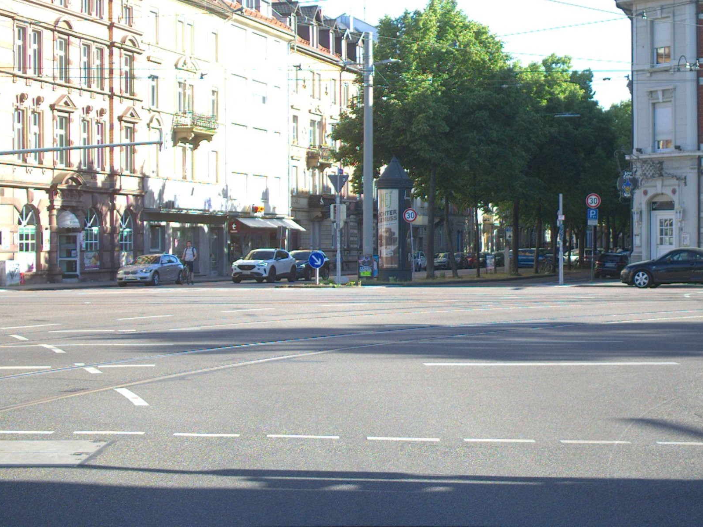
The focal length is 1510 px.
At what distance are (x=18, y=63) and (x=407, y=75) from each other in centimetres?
1735

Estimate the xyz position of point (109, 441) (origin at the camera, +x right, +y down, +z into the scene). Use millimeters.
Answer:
(-1686, 1232, 10505)

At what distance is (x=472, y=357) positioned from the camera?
1805cm

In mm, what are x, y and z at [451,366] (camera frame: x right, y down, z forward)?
(1115, 1145, 16829)

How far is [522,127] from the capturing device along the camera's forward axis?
6903 centimetres

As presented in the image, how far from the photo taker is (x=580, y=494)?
893cm

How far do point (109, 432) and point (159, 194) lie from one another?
2621 inches

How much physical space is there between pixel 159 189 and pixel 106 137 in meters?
5.52

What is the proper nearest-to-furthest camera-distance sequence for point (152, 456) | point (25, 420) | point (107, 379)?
point (152, 456), point (25, 420), point (107, 379)

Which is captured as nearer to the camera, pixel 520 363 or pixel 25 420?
pixel 25 420

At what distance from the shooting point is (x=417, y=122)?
219 ft

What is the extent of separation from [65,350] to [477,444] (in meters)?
8.85

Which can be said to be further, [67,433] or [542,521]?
[67,433]

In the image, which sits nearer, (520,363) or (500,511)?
(500,511)

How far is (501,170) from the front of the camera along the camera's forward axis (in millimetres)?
74476

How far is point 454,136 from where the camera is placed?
225 ft

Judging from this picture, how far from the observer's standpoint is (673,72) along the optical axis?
58.5 m

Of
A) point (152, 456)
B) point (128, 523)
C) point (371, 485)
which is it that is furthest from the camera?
point (152, 456)

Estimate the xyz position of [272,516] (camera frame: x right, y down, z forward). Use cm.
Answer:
(-42, 134, 801)

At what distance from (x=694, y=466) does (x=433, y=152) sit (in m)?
60.0

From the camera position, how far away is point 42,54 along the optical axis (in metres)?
66.0

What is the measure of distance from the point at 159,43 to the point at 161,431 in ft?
222

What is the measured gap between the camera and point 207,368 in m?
16.2
